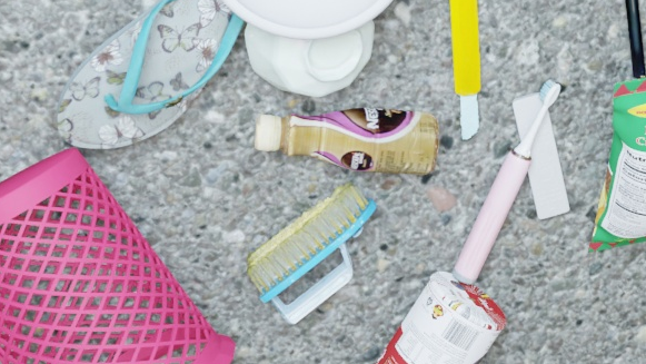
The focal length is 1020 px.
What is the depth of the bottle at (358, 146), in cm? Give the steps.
Edges: (254, 133), (438, 143)
Actual size across the line of sight ≈ 17.1 cm
Apparent size = √((438 - 254)² + (143 - 133)²) = 184 px
Depth = focal length × actual size / apparent size = 1020 × 17.1 / 184 = 94.8 cm
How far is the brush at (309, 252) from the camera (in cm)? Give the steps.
Edges: (259, 298), (375, 208)
Actual size across the line of sight ≈ 13.9 cm
Apparent size = √((375 - 259)² + (298 - 208)²) = 147 px
Depth = focal length × actual size / apparent size = 1020 × 13.9 / 147 = 96.4 cm
